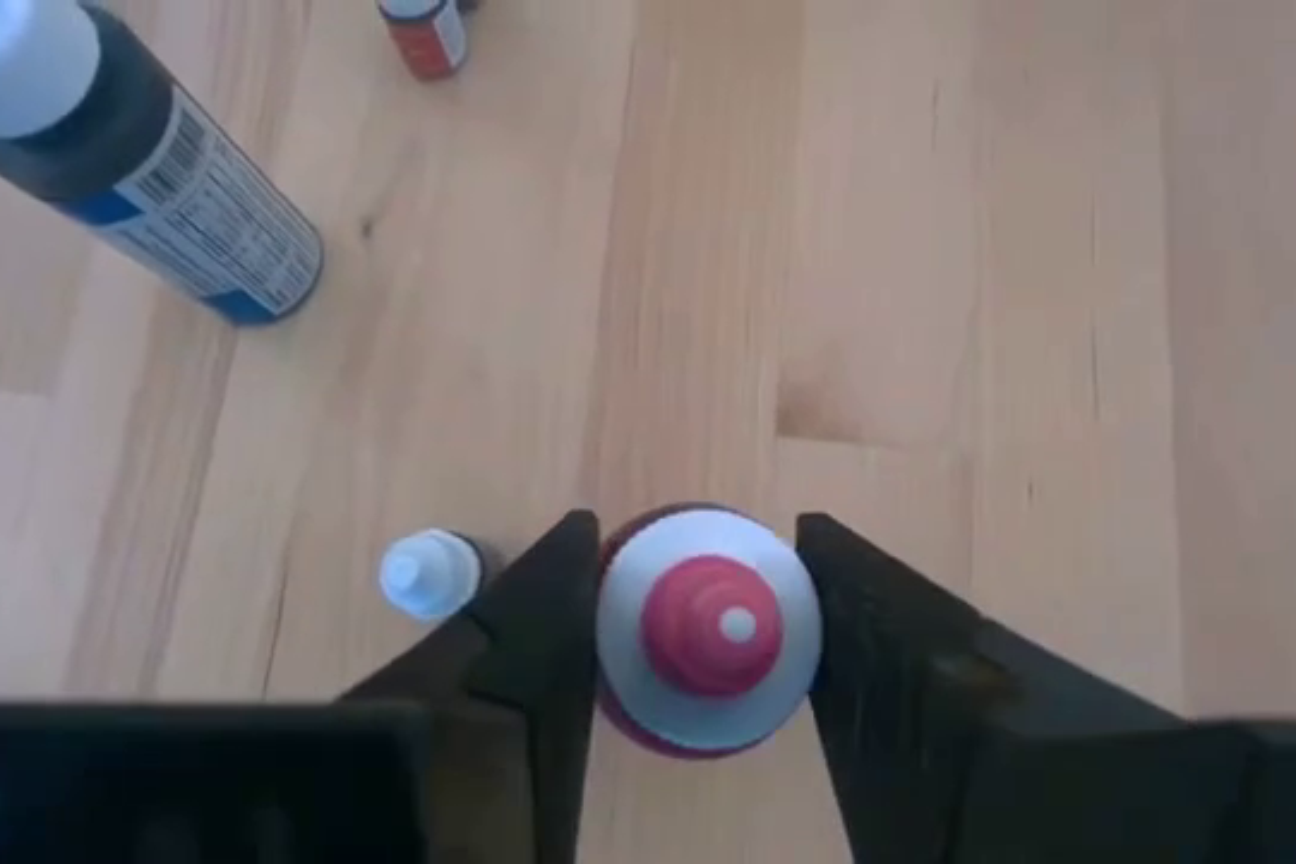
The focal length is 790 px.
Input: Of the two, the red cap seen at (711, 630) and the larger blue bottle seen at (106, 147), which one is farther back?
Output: Probably the larger blue bottle.
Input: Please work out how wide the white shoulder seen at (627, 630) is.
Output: 0.025 m, roughly.
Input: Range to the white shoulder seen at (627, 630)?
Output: Looks like 0.085 m.
